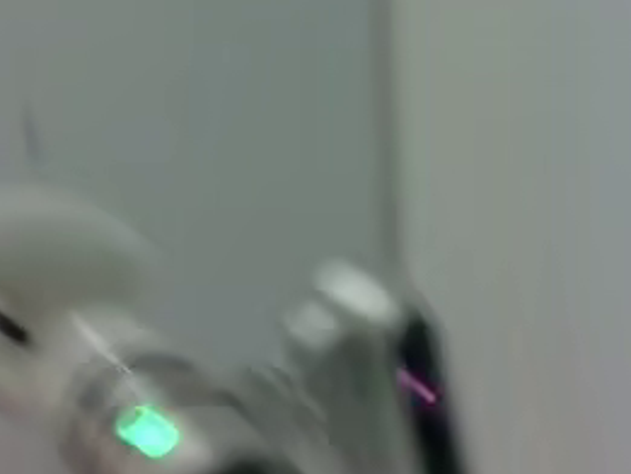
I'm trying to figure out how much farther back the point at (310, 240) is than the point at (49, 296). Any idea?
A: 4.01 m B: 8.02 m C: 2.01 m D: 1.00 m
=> D
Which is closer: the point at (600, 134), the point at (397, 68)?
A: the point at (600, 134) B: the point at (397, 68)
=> A
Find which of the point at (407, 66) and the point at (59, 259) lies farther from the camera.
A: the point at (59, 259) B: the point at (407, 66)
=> B
